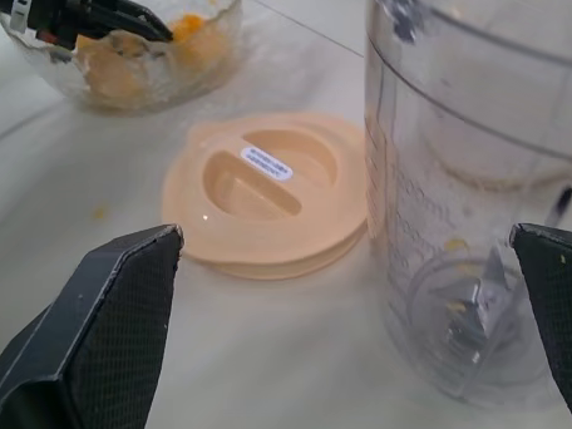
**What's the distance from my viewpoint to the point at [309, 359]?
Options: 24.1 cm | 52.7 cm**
24.1 cm

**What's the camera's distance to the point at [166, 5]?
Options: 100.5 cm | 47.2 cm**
47.2 cm

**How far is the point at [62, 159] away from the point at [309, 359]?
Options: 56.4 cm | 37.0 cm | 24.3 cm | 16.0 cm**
24.3 cm

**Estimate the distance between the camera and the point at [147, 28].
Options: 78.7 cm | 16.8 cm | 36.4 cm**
36.4 cm

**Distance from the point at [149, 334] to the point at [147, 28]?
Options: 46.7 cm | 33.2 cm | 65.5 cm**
33.2 cm

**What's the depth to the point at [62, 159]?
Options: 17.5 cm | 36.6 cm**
36.6 cm

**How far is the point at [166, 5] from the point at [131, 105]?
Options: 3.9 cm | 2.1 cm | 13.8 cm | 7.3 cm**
13.8 cm

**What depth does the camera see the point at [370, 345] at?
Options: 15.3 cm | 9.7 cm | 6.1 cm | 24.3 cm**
24.3 cm

